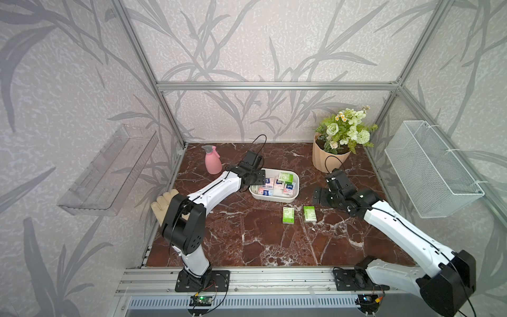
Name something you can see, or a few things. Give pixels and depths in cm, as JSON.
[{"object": "pink spray bottle", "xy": [213, 165], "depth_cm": 104.7}, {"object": "artificial green white flowers", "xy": [338, 130], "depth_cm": 89.7}]
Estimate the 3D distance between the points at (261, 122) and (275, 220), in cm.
56.8
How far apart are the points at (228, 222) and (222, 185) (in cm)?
40.0
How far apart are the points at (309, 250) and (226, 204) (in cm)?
43.2
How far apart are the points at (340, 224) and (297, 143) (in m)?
0.541
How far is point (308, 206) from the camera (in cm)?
93.5
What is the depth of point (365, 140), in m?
0.868
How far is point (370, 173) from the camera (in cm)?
108.2
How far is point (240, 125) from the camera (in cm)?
117.7
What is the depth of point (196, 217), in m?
0.457
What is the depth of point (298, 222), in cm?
90.2
